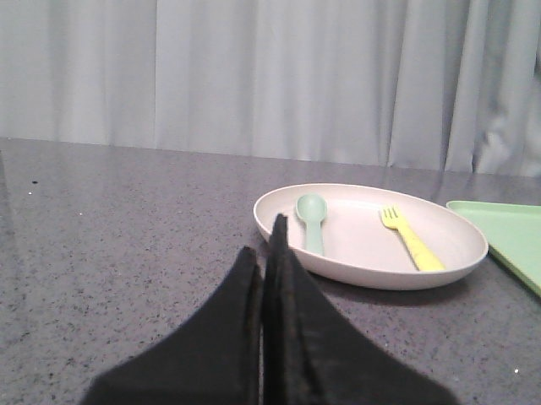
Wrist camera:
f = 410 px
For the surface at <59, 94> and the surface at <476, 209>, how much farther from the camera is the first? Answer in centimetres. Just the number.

19.9

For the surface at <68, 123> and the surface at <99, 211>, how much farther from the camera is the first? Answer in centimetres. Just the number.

30.4

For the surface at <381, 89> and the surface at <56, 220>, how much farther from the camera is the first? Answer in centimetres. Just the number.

31.8

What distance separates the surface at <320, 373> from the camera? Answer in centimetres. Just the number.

6.3

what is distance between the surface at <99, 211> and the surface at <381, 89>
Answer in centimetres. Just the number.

52.4

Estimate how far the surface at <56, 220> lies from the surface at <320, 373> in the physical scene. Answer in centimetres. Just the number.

43.5

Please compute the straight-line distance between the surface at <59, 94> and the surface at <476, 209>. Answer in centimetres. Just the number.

71.1

